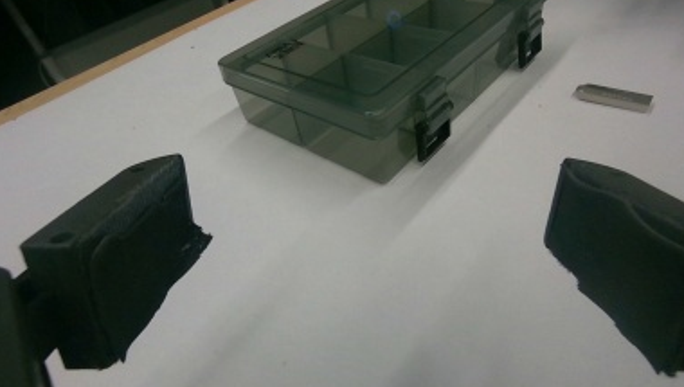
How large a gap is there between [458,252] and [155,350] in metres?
0.13

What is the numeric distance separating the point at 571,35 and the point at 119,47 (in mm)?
1767

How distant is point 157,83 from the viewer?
35.5 cm

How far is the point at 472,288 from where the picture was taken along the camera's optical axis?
15.8 centimetres

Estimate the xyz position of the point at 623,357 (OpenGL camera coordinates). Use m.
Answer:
(0.094, -0.055, -0.130)

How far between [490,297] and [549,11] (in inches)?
11.61

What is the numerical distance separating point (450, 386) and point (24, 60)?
1.85m

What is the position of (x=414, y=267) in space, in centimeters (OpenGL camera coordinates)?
(3.2, -3.2, -17.0)

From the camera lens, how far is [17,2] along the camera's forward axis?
4.283 feet

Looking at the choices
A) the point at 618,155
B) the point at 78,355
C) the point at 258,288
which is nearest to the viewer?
the point at 78,355

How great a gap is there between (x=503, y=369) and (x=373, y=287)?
0.06 metres

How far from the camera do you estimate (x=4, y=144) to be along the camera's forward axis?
31.6cm

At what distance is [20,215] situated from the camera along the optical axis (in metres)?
0.24

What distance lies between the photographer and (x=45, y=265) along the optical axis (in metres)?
0.06

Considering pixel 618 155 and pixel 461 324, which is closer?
pixel 461 324

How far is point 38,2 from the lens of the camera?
1.43 meters

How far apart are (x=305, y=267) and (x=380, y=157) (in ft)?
0.22

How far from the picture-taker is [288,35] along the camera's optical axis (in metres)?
0.28

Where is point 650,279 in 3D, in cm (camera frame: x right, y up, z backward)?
(5.3, -1.5, -6.7)

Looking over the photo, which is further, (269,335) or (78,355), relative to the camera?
(269,335)

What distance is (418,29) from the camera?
246 millimetres

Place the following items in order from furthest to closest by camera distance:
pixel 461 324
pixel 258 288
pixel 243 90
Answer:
pixel 243 90
pixel 258 288
pixel 461 324

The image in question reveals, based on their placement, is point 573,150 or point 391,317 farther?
point 573,150
